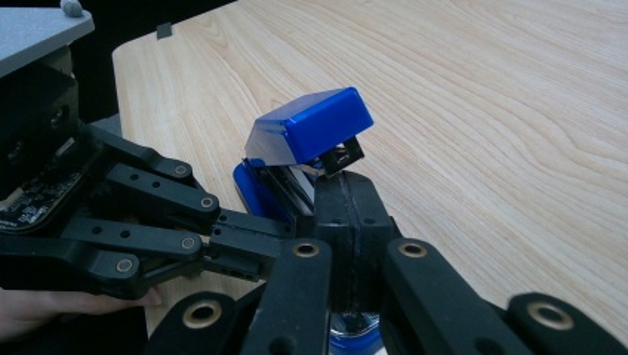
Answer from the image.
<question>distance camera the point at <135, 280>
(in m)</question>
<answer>Maybe 0.114 m.</answer>
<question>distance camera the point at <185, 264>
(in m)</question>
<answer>Maybe 0.123 m.</answer>
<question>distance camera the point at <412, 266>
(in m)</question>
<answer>Maybe 0.064 m.</answer>
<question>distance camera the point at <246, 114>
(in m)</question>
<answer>Maybe 0.267 m.</answer>
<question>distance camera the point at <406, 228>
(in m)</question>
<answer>Maybe 0.169 m.</answer>
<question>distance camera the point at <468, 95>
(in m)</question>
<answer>Maybe 0.232 m.</answer>
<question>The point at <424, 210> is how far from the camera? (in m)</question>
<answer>I'd say 0.175 m.</answer>
